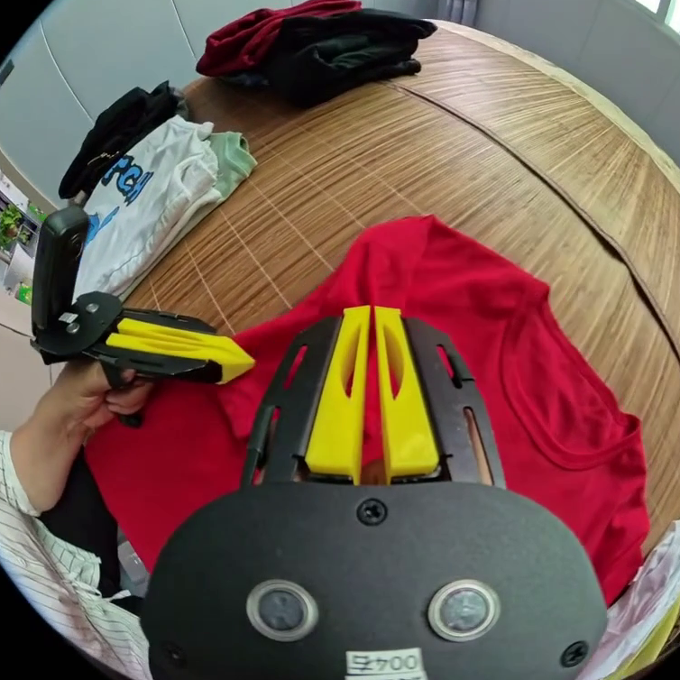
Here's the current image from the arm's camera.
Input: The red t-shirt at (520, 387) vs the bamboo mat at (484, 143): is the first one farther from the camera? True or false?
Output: False.
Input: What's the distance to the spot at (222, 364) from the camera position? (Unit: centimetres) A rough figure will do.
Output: 20
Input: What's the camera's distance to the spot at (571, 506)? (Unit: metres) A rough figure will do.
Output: 0.15
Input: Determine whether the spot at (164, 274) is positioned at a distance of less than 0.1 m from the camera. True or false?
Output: False.
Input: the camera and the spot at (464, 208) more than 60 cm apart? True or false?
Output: False.
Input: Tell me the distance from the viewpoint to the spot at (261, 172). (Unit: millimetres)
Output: 292
